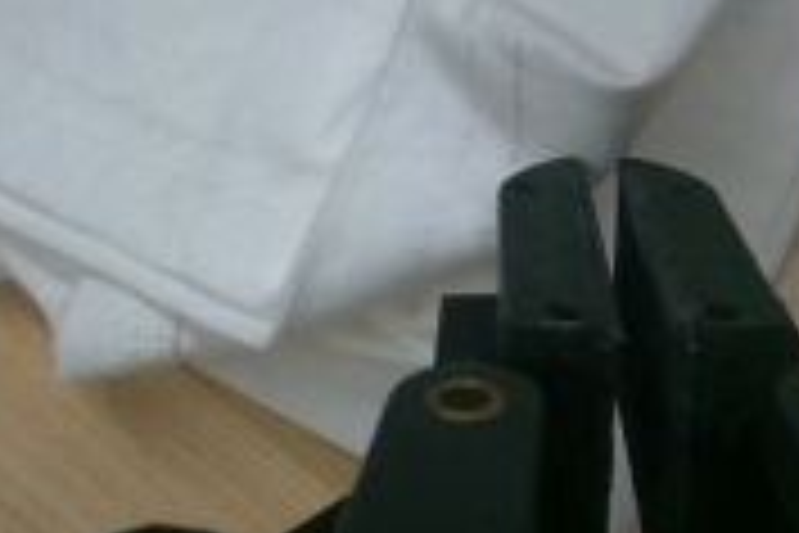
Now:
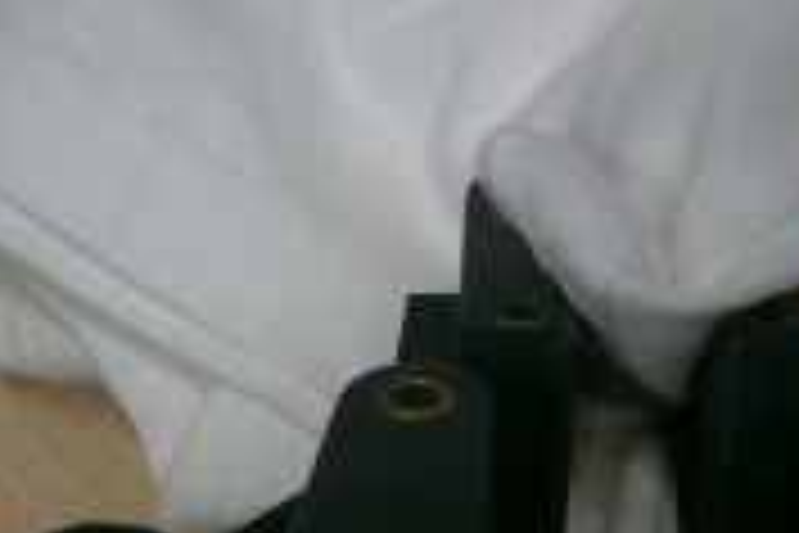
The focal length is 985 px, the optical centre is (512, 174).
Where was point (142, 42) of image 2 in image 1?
out of view
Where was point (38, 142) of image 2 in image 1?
out of view
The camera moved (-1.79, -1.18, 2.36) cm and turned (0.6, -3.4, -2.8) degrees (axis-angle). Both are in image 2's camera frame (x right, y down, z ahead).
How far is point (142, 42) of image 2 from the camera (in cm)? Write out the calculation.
In image 1: out of view, so can't triangulate
Depth by eye ≈ 13.6 cm
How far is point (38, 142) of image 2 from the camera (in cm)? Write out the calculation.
In image 1: out of view, so can't triangulate
Depth by eye ≈ 12.8 cm
